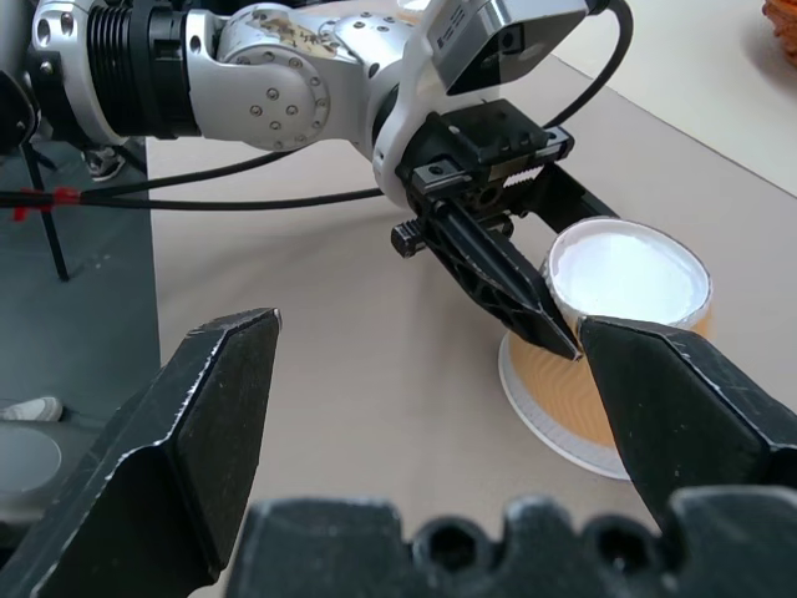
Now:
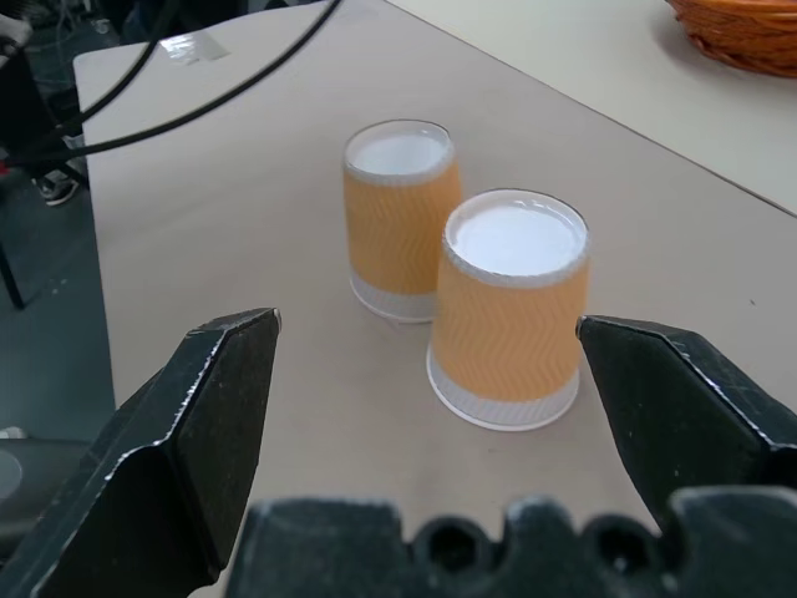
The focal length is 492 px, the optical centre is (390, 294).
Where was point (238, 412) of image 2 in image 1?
on the gripper
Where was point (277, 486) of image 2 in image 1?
hidden
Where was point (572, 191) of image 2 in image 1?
[653, 213]
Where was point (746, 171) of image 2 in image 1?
out of view
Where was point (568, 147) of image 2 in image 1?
[648, 165]
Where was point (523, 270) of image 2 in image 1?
[634, 309]
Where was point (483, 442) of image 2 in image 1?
[555, 483]
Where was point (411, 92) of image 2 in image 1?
hidden
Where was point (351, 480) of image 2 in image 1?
[412, 511]
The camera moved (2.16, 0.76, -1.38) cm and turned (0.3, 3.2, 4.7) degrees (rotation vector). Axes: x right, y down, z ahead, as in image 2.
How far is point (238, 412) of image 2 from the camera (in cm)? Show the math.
Match in image 1: it moves with the camera, so can't triangulate
Estimated depth ≈ 7.6 cm
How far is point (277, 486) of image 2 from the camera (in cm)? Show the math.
Match in image 1: hidden, so can't triangulate
Estimated depth ≈ 20.7 cm
